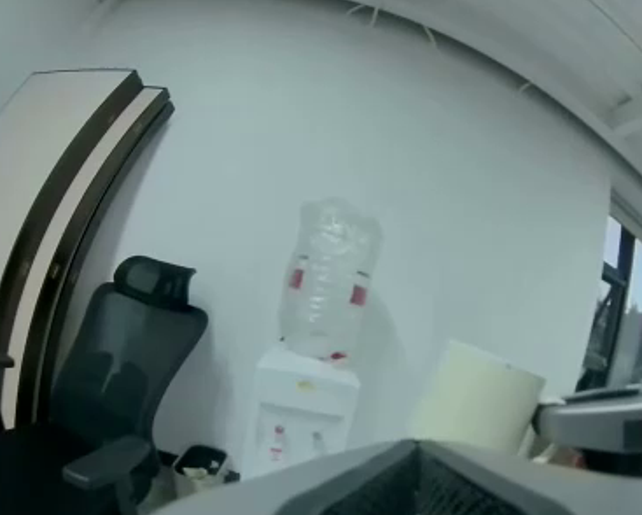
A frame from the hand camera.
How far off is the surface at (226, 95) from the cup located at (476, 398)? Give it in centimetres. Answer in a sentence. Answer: The distance from the cup located at (476, 398) to the surface at (226, 95) is 155.9 centimetres.
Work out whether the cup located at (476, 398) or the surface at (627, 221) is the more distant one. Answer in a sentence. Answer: Depth comparison of the cup located at (476, 398) and the surface at (627, 221): the farther is the surface at (627, 221).
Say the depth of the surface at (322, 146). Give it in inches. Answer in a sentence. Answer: In camera coordinates, the surface at (322, 146) has a depth of 48.3 inches.
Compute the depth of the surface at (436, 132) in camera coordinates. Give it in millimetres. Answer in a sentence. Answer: The surface at (436, 132) appears at a camera distance of 1235 millimetres.
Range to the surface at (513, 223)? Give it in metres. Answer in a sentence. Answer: The estimated depth of the surface at (513, 223) from the camera is 1.155 metres.
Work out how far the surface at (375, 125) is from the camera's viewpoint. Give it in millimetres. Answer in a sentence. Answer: The surface at (375, 125) has a depth from the camera of 1242 millimetres.
